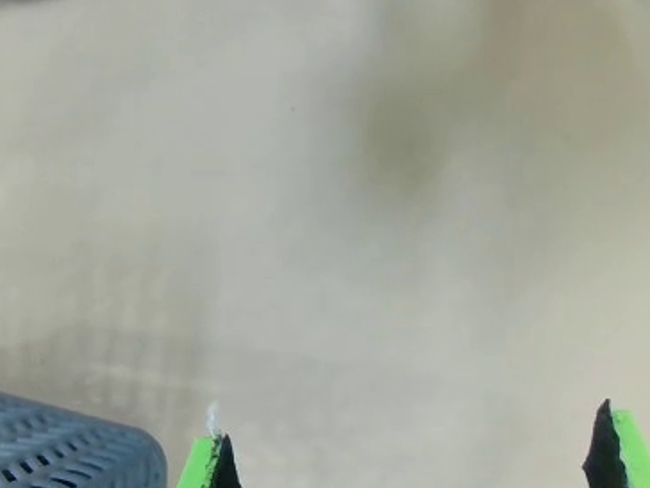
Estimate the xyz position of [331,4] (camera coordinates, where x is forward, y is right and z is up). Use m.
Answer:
(0.283, 0.005, 0.109)

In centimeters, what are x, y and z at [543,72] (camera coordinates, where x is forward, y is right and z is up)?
(26.8, 9.7, 7.5)

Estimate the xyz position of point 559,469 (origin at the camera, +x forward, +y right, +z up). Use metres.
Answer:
(0.267, 0.108, -0.100)

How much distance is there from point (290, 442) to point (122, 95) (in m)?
0.18

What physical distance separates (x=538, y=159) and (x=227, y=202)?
140 mm

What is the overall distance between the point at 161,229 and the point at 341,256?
3.39 inches

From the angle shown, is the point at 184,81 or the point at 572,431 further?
the point at 184,81

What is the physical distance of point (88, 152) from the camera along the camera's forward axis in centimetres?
30.4

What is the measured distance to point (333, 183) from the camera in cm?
28.4

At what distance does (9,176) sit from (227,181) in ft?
0.40

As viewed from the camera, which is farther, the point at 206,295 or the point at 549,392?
the point at 206,295

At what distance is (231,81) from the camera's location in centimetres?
29.1

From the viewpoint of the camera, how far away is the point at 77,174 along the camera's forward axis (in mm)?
305

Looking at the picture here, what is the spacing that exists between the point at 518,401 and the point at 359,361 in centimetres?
7.3

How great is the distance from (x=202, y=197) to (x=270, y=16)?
90mm

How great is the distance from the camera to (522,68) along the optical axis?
0.884 feet

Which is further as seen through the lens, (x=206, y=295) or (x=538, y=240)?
(x=206, y=295)

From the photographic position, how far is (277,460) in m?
0.29

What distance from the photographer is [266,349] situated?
0.29m

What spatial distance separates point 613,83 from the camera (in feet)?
0.86

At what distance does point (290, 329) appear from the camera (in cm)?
28.7
